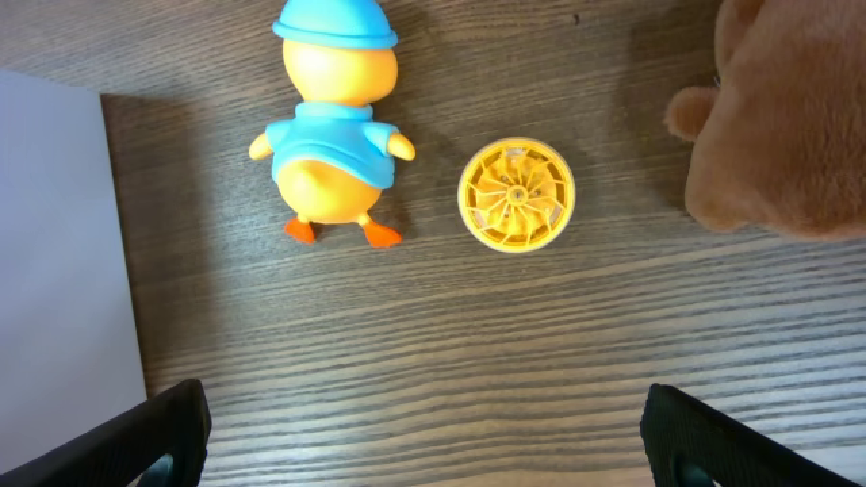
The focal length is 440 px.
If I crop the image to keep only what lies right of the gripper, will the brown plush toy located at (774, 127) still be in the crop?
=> yes
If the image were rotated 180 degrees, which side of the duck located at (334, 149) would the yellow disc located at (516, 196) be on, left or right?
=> left
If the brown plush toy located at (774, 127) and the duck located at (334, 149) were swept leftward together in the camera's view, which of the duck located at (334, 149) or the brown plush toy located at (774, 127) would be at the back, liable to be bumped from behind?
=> the brown plush toy
